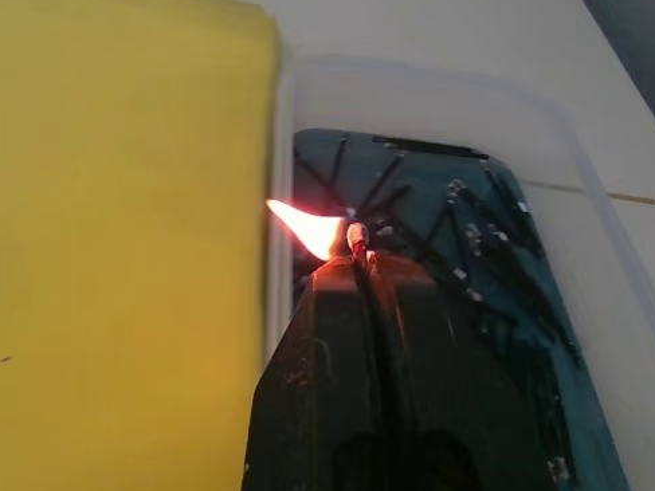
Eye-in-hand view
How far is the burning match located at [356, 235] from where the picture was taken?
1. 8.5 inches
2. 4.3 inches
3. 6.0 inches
2.
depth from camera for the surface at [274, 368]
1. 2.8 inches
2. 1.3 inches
1.
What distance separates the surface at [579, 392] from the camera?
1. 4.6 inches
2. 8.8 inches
2.
